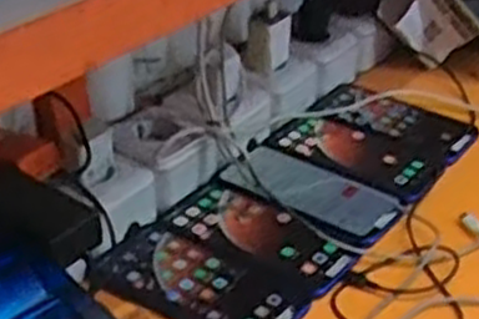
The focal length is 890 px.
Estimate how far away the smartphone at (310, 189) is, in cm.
76.3
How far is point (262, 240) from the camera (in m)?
0.712
